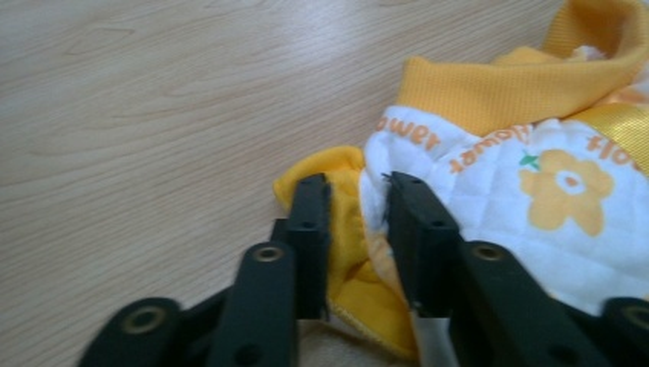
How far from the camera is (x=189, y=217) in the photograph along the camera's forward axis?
0.374 feet

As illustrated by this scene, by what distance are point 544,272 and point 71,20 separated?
22.4 cm

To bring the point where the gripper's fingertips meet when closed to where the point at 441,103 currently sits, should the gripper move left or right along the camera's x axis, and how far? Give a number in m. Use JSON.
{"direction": "right", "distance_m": 0.027}

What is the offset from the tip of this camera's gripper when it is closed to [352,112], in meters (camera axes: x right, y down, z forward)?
(0.002, -0.037, 0.025)

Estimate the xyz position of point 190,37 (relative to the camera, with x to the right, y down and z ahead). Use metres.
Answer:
(-0.065, -0.071, 0.160)

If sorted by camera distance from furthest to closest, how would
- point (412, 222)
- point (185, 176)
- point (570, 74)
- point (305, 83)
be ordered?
point (305, 83) → point (185, 176) → point (570, 74) → point (412, 222)

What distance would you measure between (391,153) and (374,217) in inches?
0.81

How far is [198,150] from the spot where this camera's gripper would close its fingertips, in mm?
63

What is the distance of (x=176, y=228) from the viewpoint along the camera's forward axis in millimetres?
112

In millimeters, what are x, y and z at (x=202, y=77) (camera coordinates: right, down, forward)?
(-54, -48, 148)

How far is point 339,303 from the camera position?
85 mm

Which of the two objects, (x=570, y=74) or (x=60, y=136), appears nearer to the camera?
(x=570, y=74)

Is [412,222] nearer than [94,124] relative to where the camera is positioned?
Yes

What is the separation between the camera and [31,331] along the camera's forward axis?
9.6 cm

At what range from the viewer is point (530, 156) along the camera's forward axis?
0.306 feet

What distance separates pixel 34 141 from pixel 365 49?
14.4 cm

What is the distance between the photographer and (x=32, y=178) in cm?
12.1

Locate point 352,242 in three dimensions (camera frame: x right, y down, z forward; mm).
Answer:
(7, 16, 89)

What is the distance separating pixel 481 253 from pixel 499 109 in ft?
0.179

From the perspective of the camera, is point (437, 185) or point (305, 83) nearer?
point (437, 185)

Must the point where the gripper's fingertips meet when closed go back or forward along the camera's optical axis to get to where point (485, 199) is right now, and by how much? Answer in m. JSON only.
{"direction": "back", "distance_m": 0.026}

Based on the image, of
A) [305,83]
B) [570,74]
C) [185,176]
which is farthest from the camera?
[305,83]

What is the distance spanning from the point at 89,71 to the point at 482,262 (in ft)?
0.568

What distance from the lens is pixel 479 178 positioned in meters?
0.092

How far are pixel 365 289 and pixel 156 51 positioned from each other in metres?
0.144

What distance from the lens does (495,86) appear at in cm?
10.1

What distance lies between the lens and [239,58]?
15.3cm
